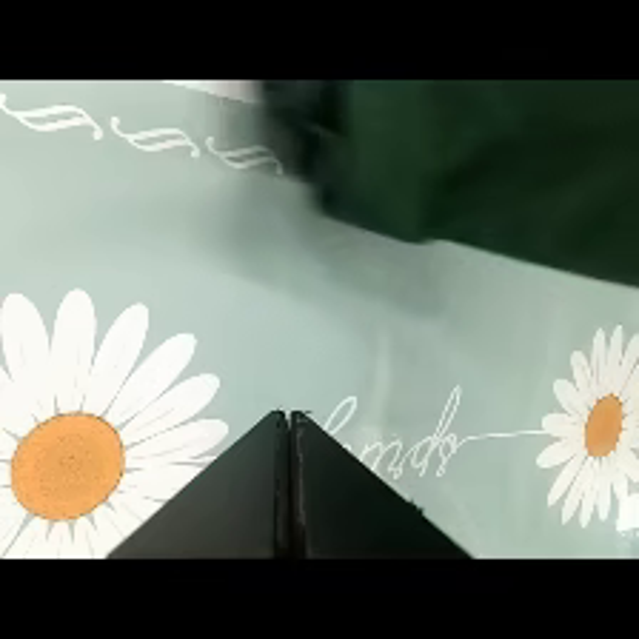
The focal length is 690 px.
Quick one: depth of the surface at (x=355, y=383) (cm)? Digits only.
29.7
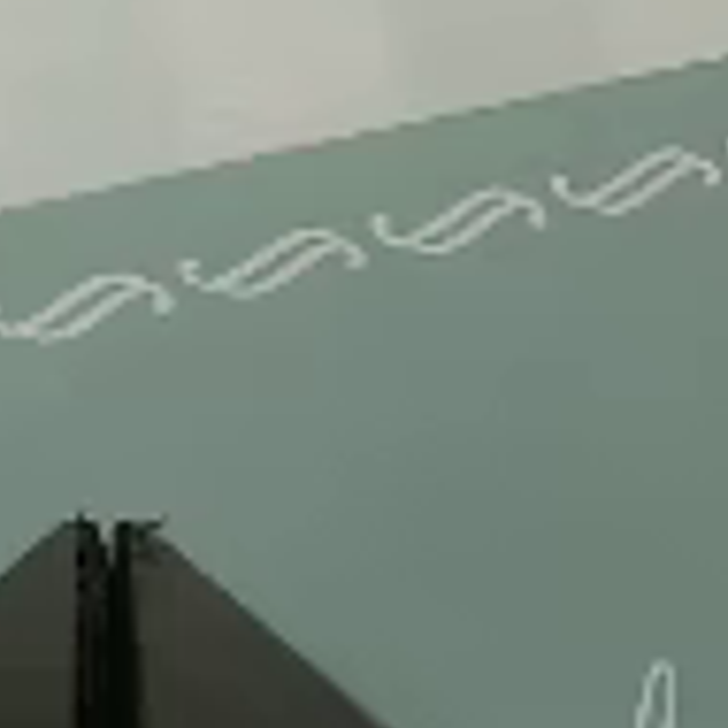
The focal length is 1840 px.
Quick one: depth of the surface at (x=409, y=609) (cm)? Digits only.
33.1
